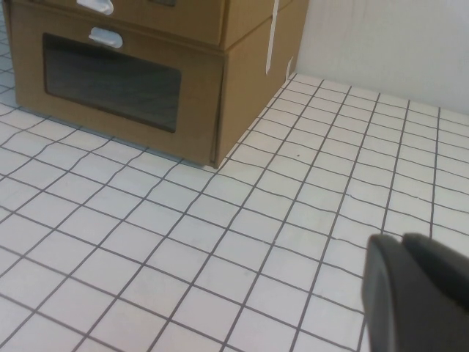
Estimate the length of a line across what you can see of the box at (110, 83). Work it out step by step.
Real size ≈ 36.9 cm
Endpoints: (16, 83), (281, 83)
Size in the image = 281 - 16 = 265 px
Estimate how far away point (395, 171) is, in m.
0.55
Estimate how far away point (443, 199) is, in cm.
51.2
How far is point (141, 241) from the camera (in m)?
0.41
